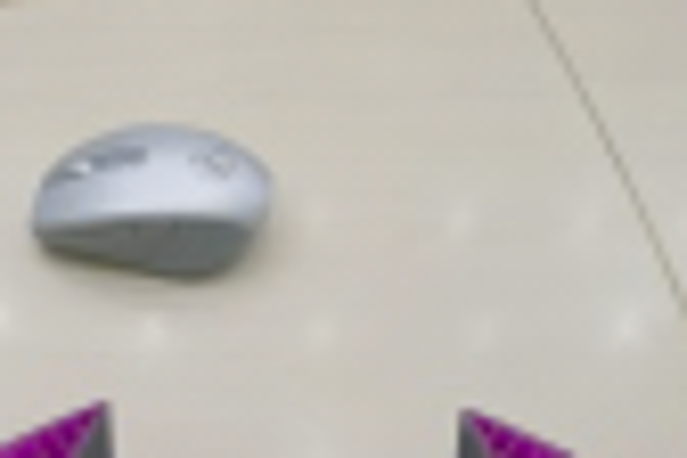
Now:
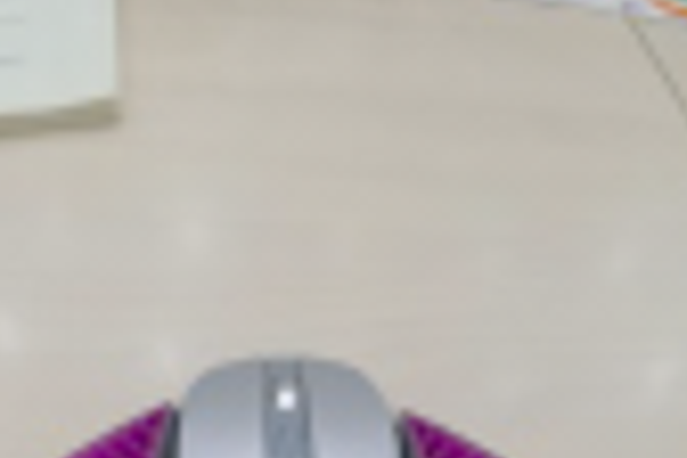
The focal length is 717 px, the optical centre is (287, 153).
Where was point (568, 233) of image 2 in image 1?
[402, 25]
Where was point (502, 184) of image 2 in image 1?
[361, 3]
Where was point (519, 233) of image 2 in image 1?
[368, 24]
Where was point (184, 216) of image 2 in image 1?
[155, 24]
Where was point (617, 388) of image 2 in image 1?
[425, 93]
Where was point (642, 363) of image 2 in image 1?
[444, 83]
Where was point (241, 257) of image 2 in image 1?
[190, 39]
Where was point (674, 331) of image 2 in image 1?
[472, 71]
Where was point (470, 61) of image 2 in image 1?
out of view
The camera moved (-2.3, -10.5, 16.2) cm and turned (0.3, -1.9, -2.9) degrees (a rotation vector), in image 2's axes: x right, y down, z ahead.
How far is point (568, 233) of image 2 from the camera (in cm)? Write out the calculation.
Same point in image 1: (402, 25)
Lens distortion: too large to triangulate
Estimated depth ≈ 27.2 cm
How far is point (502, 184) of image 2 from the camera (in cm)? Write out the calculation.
Same point in image 1: (361, 3)
Lens distortion: too large to triangulate
Estimated depth ≈ 29.4 cm
